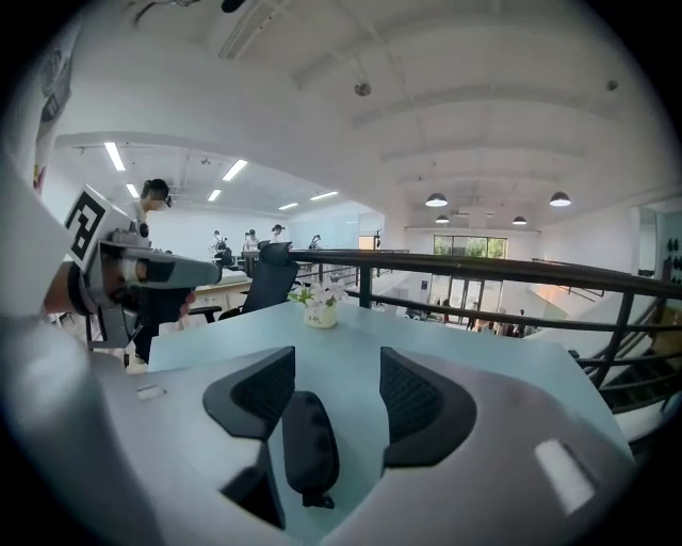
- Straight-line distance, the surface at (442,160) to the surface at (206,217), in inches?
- Looks like 304.8 inches.
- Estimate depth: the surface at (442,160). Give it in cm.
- Looks like 349.6 centimetres.
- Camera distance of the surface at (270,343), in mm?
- It's roughly 448 millimetres from the lens.
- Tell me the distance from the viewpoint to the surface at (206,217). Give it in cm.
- Its depth is about 461.8 centimetres.
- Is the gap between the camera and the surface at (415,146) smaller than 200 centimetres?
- no
